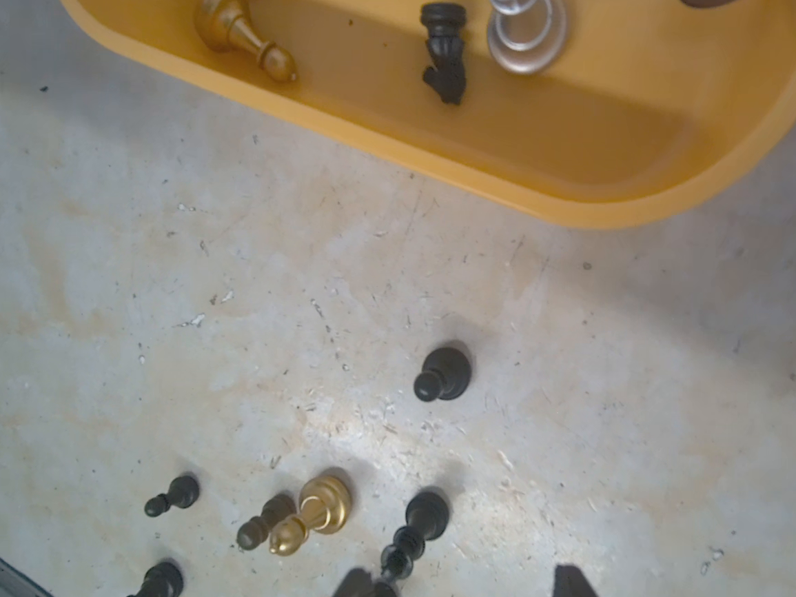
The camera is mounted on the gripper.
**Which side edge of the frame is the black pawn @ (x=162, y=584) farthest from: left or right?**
Right

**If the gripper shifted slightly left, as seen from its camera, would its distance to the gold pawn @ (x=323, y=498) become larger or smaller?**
Smaller

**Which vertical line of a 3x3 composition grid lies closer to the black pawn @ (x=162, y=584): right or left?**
Left

